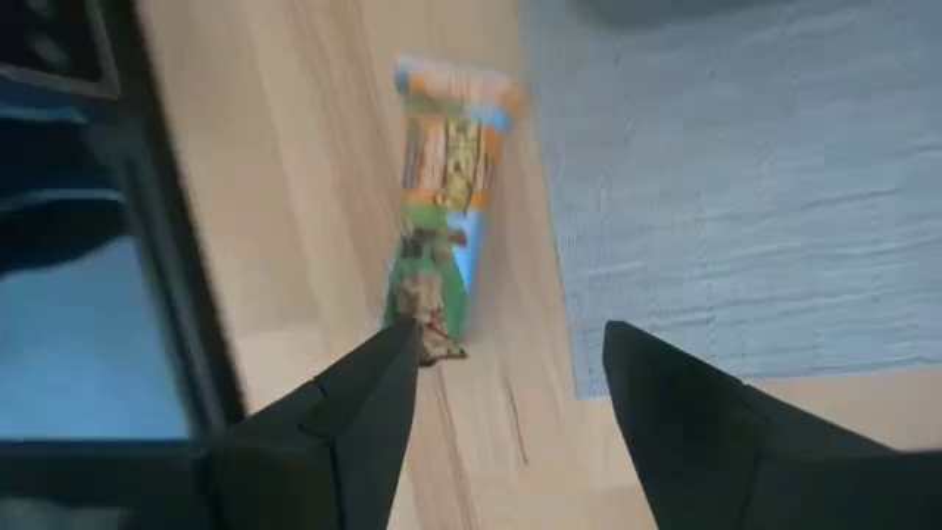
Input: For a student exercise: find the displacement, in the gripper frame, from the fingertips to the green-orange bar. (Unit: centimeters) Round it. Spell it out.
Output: two centimetres to the left / two centimetres up / seven centimetres forward
